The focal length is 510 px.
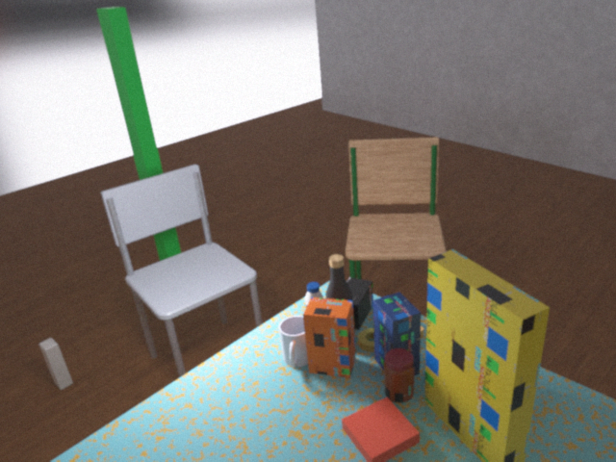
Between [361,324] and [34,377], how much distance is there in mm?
1850

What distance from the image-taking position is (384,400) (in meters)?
1.00

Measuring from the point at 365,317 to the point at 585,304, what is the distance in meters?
1.75

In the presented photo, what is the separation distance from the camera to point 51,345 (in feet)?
7.29

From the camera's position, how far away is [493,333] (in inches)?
30.11

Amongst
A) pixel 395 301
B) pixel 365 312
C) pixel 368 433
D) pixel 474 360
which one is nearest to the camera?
pixel 474 360

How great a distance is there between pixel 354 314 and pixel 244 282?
969 millimetres

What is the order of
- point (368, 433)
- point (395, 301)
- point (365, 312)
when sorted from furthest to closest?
point (365, 312)
point (395, 301)
point (368, 433)

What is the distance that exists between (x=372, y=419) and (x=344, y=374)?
152 millimetres

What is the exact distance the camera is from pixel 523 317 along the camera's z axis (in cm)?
70.3

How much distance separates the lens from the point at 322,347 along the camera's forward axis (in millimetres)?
1085

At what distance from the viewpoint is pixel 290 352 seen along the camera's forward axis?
43.15 inches

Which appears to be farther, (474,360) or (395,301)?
(395,301)

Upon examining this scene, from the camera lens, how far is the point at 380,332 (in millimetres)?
1076

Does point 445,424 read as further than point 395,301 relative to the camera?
No

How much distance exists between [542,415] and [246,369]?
624mm

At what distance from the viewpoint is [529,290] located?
2.65 meters

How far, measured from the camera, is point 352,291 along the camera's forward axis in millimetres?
1267

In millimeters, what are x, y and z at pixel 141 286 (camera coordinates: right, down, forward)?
(-693, 231, 2145)

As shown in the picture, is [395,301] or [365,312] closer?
[395,301]

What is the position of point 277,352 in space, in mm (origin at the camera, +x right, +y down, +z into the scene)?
(-71, 287, 1201)

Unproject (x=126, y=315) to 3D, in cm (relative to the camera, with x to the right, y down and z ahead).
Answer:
(-97.4, 45.4, 277.7)

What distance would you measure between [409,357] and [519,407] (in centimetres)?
25.2
